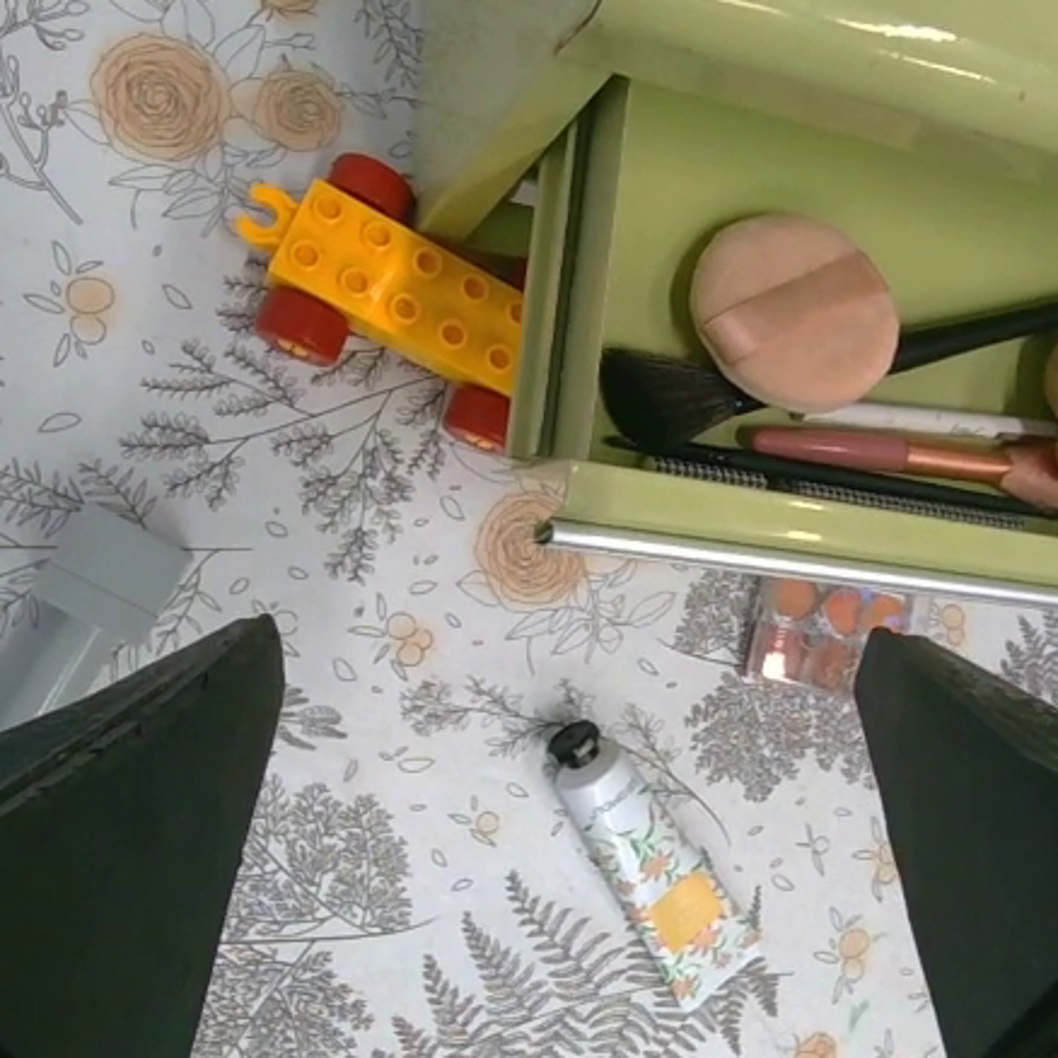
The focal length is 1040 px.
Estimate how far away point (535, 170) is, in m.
0.270
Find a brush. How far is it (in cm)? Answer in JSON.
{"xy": [667, 397], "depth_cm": 27.2}
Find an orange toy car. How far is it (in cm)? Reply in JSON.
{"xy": [363, 276], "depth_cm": 30.6}
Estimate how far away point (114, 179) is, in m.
0.310
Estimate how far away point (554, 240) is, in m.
0.251
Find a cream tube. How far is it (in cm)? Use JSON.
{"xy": [696, 933], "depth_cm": 36.2}
